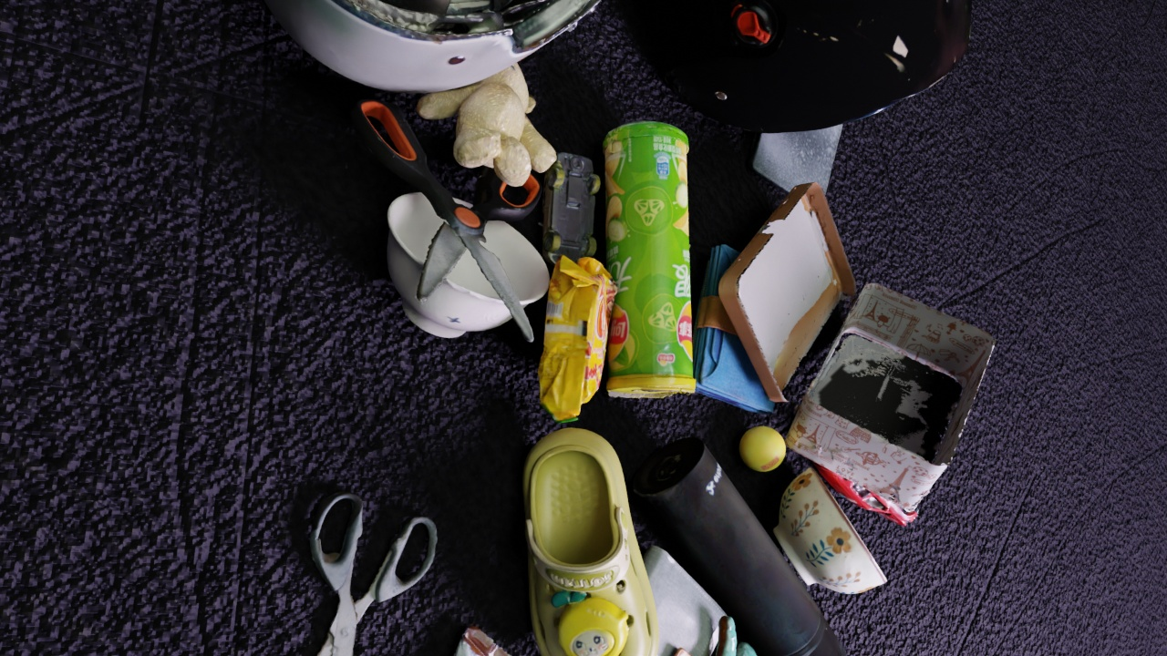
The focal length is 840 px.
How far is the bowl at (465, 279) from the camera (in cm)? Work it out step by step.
Endpoints: (388, 270), (548, 271)
True size ≈ 11.0 cm
Size in pixels = √((548 - 388)² + (271 - 270)²) = 160 px
Depth = focal length · true size / size in pixels = 840 · 11.0 / 160 = 57.8 cm
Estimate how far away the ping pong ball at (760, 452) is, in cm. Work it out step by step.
Endpoints: (738, 449), (786, 449)
True size ≈ 4.3 cm
Size in pixels = 786 - 738 = 48 px
Depth = focal length · true size / size in pixels = 840 · 4.3 / 48 = 75.2 cm
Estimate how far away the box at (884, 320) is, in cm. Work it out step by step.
Endpoints: (736, 258), (955, 452)
True size ≈ 26.4 cm
Size in pixels = √((955 - 736)² + (452 - 258)²) = 293 px
Depth = focal length · true size / size in pixels = 840 · 26.4 / 293 = 75.7 cm
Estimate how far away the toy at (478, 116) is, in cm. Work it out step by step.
Endpoints: (474, 83), (517, 187)
True size ≈ 7.8 cm
Size in pixels = √((517 - 474)² + (187 - 83)²) = 113 px
Depth = focal length · true size / size in pixels = 840 · 7.8 / 113 = 58.0 cm
